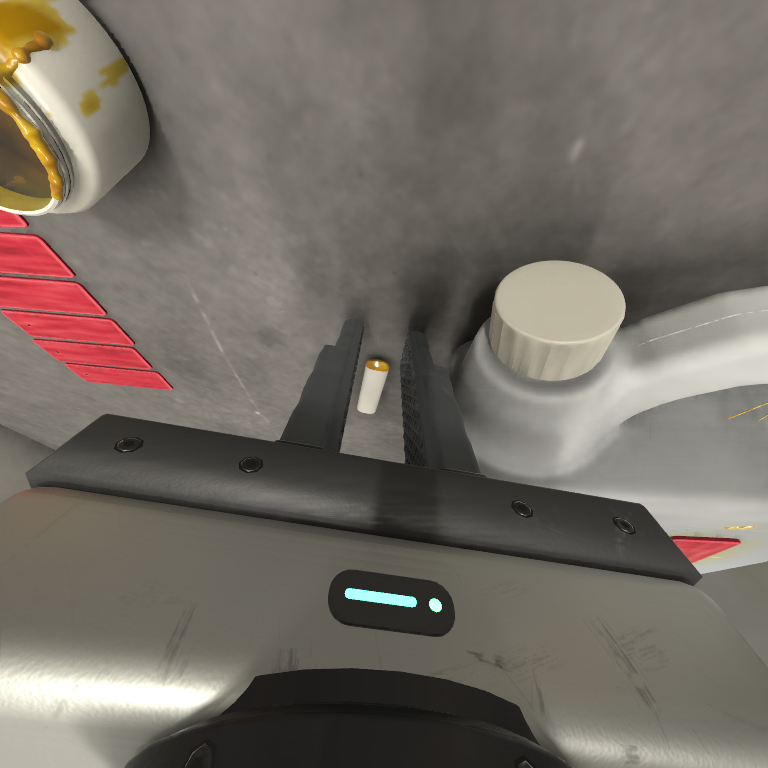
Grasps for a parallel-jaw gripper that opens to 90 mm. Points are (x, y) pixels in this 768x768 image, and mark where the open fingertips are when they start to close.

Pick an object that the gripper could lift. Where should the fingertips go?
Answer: [[348, 378], [397, 387]]

